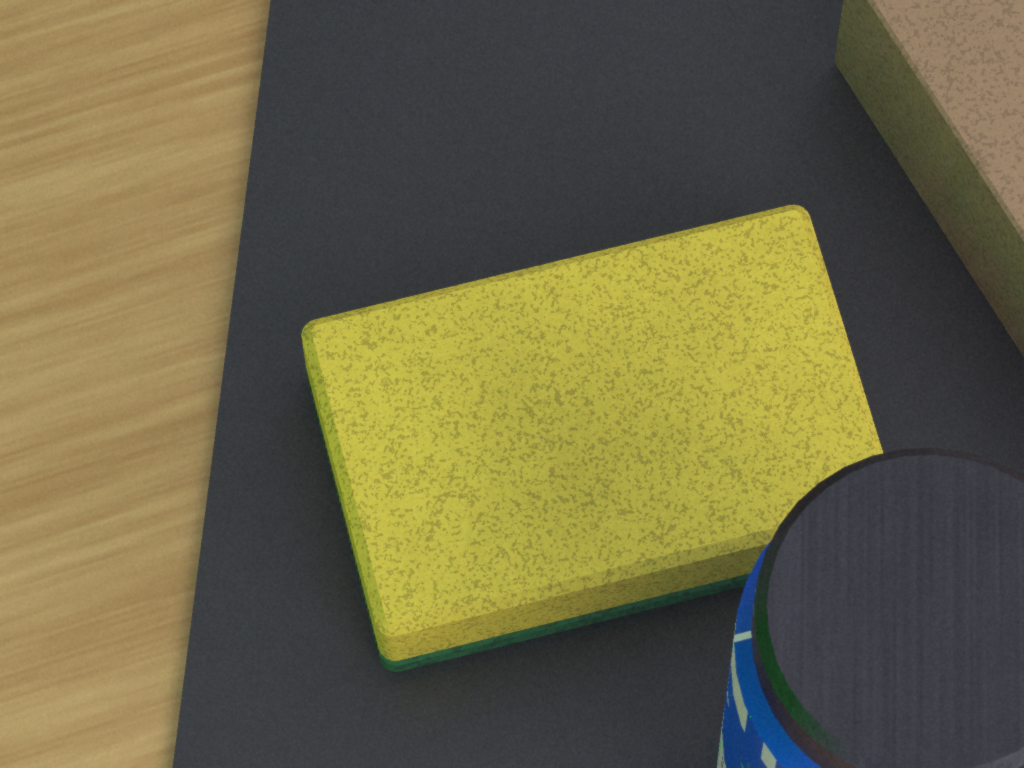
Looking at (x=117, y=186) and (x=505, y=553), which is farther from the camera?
(x=117, y=186)

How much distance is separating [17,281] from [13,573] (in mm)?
61

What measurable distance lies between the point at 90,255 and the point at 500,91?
0.290 ft

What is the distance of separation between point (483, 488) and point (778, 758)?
119 millimetres

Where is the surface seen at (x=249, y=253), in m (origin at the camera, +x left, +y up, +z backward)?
(0.052, 0.026, -0.832)

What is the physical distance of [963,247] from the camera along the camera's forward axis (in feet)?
2.702

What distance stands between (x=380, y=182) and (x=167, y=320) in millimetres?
51

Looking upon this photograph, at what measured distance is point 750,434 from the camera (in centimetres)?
79.0

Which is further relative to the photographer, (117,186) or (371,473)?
(117,186)

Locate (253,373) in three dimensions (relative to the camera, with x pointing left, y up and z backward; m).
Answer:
(0.051, 0.002, -0.822)

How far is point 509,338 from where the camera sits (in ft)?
2.617

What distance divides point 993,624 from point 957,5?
0.171m

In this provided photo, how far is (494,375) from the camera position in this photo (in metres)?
0.795

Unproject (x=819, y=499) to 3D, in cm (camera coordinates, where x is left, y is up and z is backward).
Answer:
(-5.0, -1.9, -68.1)

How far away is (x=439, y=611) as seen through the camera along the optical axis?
77.8cm

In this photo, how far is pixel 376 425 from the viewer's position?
79.1 centimetres

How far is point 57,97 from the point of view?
33.33 inches

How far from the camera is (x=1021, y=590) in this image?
2.215 feet

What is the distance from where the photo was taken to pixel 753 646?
68.2 centimetres
